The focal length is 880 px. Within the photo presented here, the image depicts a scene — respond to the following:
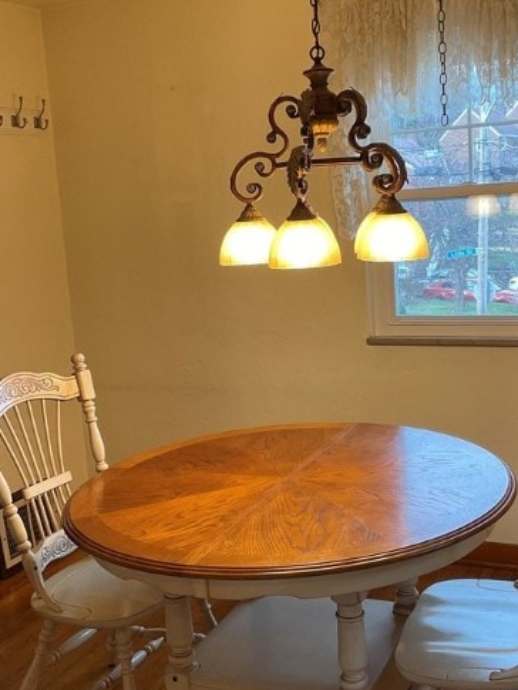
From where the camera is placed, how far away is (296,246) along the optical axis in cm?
194

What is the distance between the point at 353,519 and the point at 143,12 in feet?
8.35

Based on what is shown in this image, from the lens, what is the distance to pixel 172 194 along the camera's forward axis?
3741 mm

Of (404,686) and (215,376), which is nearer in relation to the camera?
(404,686)

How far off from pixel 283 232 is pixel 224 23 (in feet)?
6.15

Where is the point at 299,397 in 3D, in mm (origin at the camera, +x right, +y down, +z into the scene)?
(171, 219, 3659)

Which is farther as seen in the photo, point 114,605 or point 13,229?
point 13,229

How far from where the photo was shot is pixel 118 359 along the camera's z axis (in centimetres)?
401

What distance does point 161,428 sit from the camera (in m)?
3.98

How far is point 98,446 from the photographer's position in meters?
2.80

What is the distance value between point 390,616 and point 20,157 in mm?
2480

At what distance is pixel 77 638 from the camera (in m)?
2.56

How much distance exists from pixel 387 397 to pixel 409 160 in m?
0.94

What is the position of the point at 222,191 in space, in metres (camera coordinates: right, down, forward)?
(-0.15, -0.64, 3.62)

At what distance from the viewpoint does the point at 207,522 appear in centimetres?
204

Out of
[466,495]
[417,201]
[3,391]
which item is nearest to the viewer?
[466,495]

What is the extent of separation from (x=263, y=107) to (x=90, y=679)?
2.19 meters

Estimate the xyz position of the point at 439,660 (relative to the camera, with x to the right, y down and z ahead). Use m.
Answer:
(0.40, 0.70, 1.95)

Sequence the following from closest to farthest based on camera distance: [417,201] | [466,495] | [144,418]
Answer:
[466,495], [417,201], [144,418]

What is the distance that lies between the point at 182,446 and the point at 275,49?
167cm

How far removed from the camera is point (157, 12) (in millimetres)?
3625

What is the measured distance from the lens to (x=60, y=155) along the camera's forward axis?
396 cm
